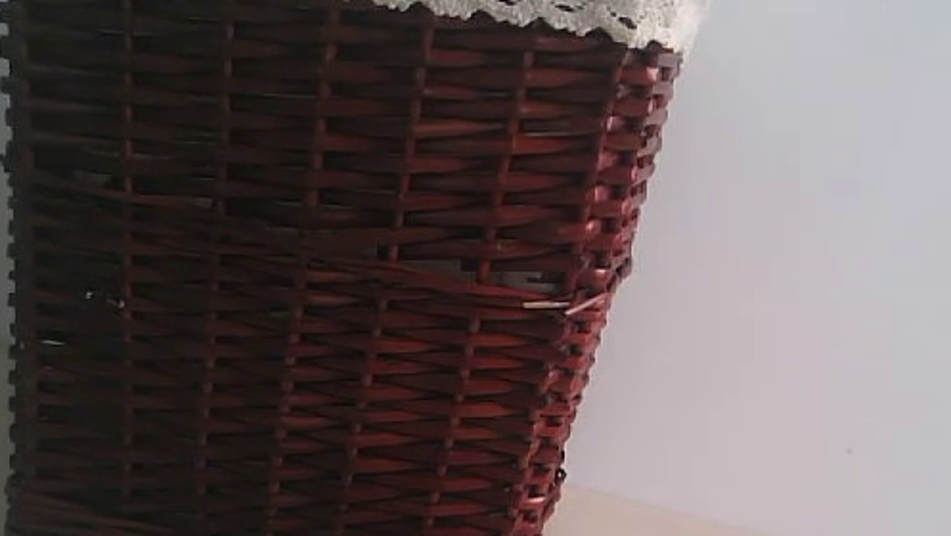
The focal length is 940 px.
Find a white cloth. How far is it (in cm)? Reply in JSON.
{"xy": [641, 4], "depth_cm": 35.5}
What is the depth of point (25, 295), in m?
0.45
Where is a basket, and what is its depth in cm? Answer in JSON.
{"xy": [322, 232], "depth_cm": 41.2}
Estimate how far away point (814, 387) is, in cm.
64.8
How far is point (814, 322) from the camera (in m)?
0.63
